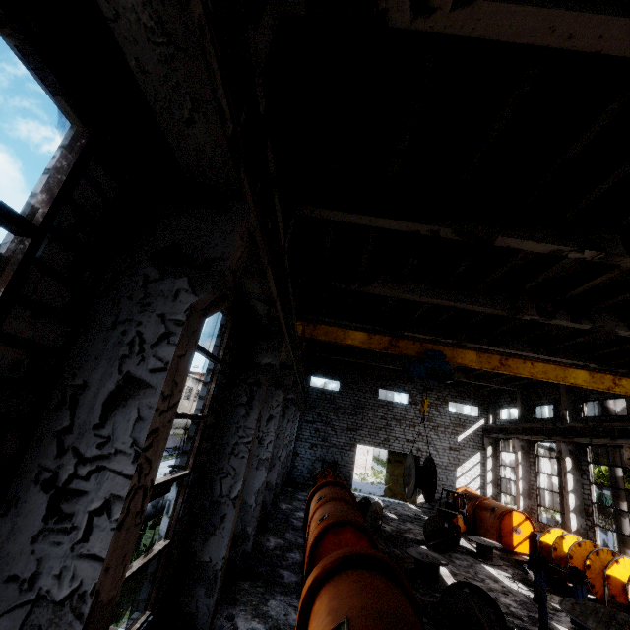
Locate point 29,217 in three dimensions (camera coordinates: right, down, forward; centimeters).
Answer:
(-191, -66, 211)

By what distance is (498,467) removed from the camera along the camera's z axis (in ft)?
86.7

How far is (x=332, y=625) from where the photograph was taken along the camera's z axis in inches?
193

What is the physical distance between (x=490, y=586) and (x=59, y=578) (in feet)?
53.7

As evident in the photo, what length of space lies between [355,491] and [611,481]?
63.0ft

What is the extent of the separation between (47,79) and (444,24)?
4.90 m

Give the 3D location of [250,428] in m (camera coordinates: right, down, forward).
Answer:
(-1.36, 2.40, 6.64)

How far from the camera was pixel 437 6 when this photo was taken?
420 centimetres

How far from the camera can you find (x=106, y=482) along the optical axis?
219 cm

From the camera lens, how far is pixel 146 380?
243 cm

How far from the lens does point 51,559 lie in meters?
2.04

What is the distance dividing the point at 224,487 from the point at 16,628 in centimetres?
460

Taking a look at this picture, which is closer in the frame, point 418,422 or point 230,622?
point 230,622

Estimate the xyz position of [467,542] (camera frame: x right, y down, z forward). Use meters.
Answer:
(8.68, 13.00, 17.97)

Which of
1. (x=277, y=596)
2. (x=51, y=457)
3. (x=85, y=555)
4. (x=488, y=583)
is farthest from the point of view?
(x=488, y=583)

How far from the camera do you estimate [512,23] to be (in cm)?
422

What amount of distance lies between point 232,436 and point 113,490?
461cm

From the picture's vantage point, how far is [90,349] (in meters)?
2.50

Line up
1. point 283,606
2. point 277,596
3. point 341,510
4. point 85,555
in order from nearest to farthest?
point 85,555, point 283,606, point 277,596, point 341,510

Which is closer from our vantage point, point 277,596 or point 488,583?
point 277,596

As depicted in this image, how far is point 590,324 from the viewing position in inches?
478

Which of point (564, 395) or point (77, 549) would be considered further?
point (564, 395)

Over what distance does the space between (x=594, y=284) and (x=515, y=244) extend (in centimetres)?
475
